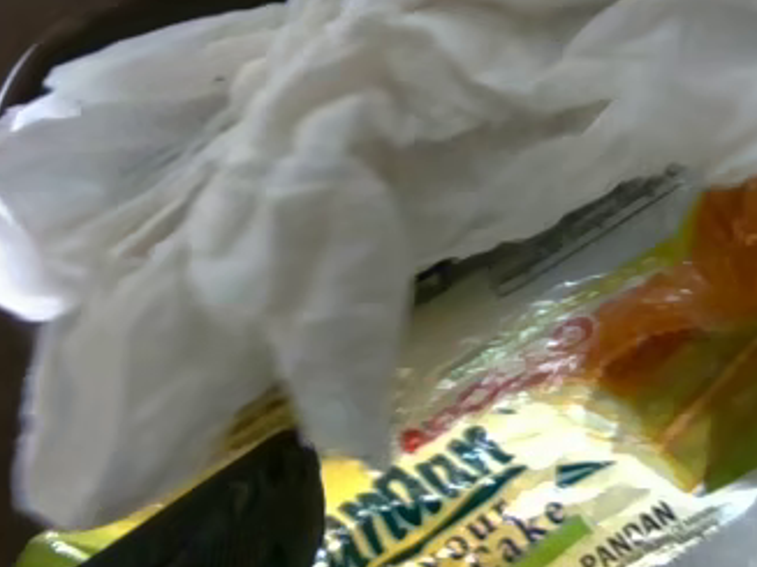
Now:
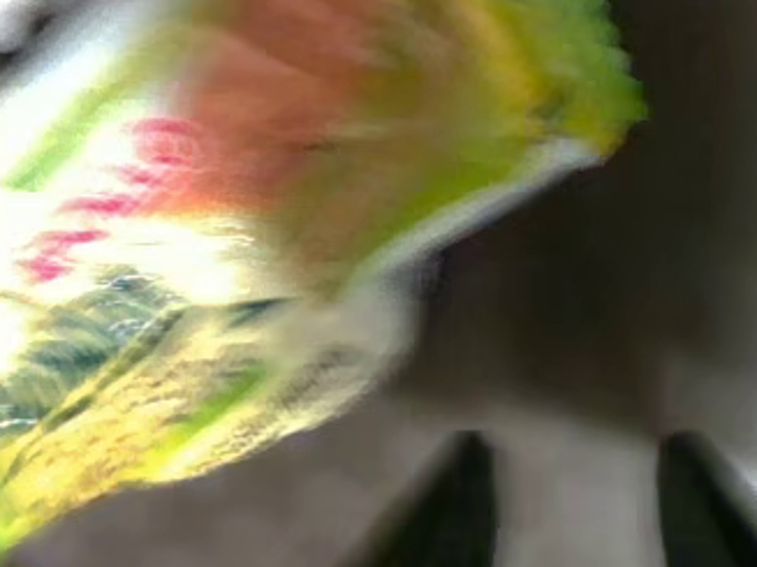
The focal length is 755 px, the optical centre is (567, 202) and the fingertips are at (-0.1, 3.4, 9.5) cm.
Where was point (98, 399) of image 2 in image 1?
[423, 548]
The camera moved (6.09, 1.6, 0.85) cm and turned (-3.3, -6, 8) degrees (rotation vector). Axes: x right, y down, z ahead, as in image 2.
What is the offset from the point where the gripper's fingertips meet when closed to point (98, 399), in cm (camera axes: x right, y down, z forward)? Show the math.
Match in image 1: (423, 548)
Lens distortion: small
With the camera's turn undone = (423, 548) rotated by (3.3, 6, -8) degrees = (550, 504)
Shift in x = 550 - 98 = 452 px
Pixels from centre = 550 - 567 = -17 px
Depth = (focal length × move right - pixels from centre × move ahead) / shift = (755 × 6.09 - (-17) × 0.85) / 452 = (4597.95 - (-14.45)) / 452 = 4612.4 / 452 = 10.2 cm
Right of the camera = (x - centre x) × depth / focal length = (98 - 567) × 10.2 / 755 = -6.3 cm
Down from the camera = (y - centre y) × depth / focal length = (399 - 202) × 10.2 / 755 = 2.7 cm
Offset = (right, down, depth) - fingertips = (-6.3, 2.7, 10.2) - (-0.1, 3.4, 9.5) = (-6.2, -0.7, 0.7) cm
Would the fingertips close on that exact spot? no
